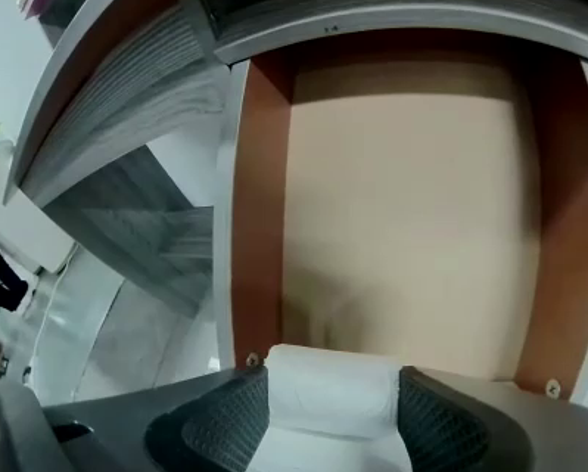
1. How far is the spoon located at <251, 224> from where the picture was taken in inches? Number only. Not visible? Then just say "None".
None
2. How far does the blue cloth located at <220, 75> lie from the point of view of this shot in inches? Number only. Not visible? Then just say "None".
None
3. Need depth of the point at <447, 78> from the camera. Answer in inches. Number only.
4.4
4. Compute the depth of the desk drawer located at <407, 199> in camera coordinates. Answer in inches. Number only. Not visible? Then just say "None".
4.9
